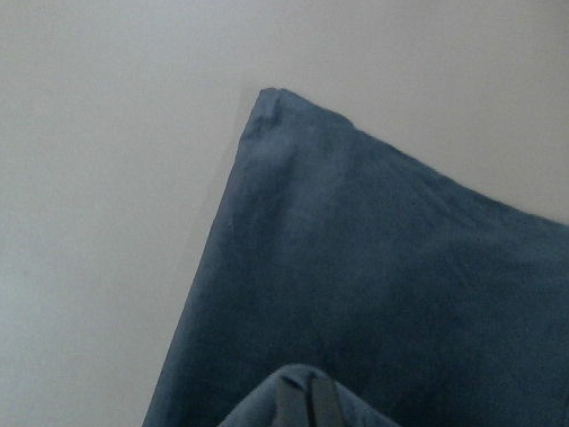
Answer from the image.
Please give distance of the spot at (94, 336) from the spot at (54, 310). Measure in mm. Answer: The distance of the spot at (94, 336) from the spot at (54, 310) is about 22 millimeters.
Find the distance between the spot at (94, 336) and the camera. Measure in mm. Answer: The spot at (94, 336) appears at a camera distance of 231 millimeters.
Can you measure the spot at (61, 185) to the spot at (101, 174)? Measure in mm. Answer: The 3D distance between the spot at (61, 185) and the spot at (101, 174) comes to 20 millimeters.
